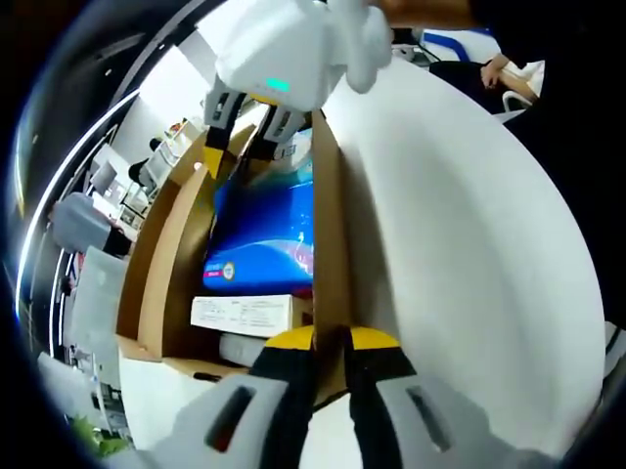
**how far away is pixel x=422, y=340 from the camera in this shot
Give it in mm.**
134 millimeters.

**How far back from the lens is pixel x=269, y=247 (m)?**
0.154 meters.

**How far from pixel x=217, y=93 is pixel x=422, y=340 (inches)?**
9.8 inches.

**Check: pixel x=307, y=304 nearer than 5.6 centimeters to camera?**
No.

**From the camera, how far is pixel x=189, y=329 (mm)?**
154 millimeters.

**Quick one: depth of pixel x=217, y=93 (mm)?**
113 millimeters.

